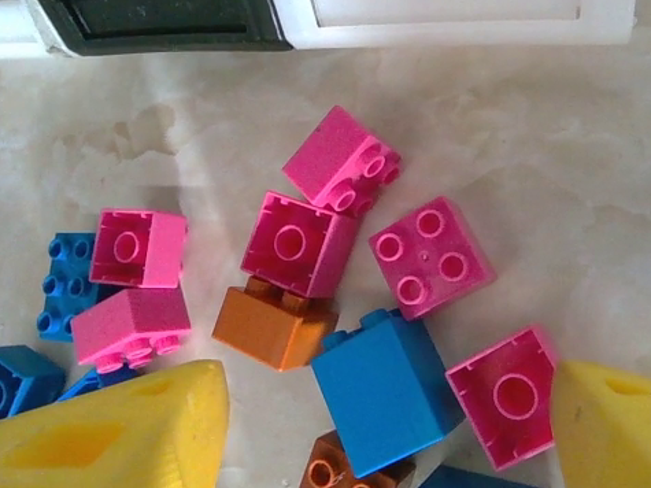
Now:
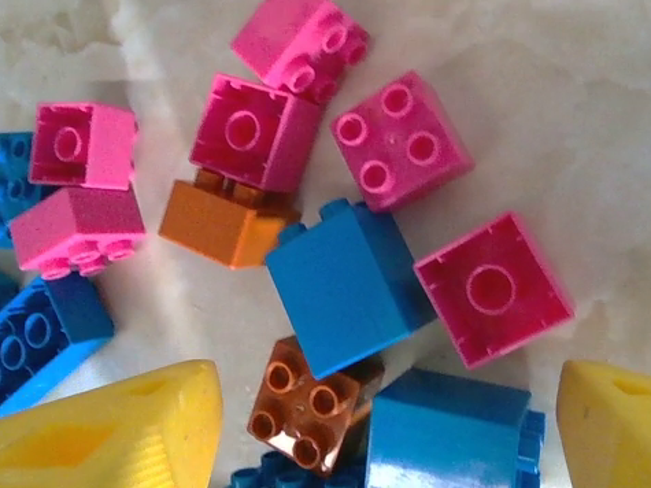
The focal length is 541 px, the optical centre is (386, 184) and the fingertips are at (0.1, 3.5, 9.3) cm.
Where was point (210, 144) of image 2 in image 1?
[260, 254]
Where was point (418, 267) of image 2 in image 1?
[450, 374]
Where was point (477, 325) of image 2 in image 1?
[503, 429]
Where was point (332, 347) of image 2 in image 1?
[374, 449]
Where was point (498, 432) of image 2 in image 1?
out of view
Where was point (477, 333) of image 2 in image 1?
[504, 437]
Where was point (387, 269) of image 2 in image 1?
[421, 374]
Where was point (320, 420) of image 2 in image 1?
out of view
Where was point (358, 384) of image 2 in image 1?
[393, 482]
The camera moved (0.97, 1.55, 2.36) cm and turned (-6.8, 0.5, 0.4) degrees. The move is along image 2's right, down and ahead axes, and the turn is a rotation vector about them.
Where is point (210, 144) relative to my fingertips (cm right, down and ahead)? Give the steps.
In image 1: (260, 254)
Lens distortion: small
With the camera's turn undone = (260, 254) rotated by (6.8, -0.5, -0.4) degrees = (256, 190)
Parallax in x = 256 − 210 = 46 px
Pixels from centre = 256 − 386 = -130 px
Depth = (focal length × move right − pixels from centre × move ahead) ÷ parallax = (541 × 0.97 − (-130) × 2.36) ÷ 46 = (524.77 − (-306.8)) ÷ 46 = 831.57 ÷ 46 = 18.1 cm
Right of the camera = (x − centre x) × depth ÷ focal length = (210 − 386) × 18.1 ÷ 541 = -5.9 cm
Down from the camera = (y − centre y) × depth ÷ focal length = (144 − 184) × 18.1 ÷ 541 = -1.3 cm
From the fingertips = (right, down, depth) − fingertips = (-5.9, -1.3, 18.1) − (0.1, 3.5, 9.3) = (-6.0, -4.8, 8.8) cm
Between the fingers? no
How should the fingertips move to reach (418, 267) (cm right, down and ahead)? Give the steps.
In image 1: (450, 374)
Lens distortion: small
With the camera's turn undone = (450, 374) rotated by (6.8, -0.5, -0.4) degrees = (444, 304)
Parallax in y = 304 − 267 = 37 px
Pixels from centre = 304 − 184 = 120 px
Depth = (focal length × move down − pixels from centre × move ahead) ÷ parallax = (541 × 1.55 − 120 × 2.36) ÷ 37 = (838.55 − 283.2) ÷ 37 = 555.35 ÷ 37 = 15.0 cm
Right of the camera = (x − centre x) × depth ÷ focal length = (418 − 386) × 15.0 ÷ 541 = 0.9 cm
Down from the camera = (y − centre y) × depth ÷ focal length = (267 − 184) × 15.0 ÷ 541 = 2.3 cm
From the fingertips = (right, down, depth) − fingertips = (0.9, 2.3, 15.0) − (0.1, 3.5, 9.3) = (0.8, -1.2, 5.7) cm
Between the fingers? no
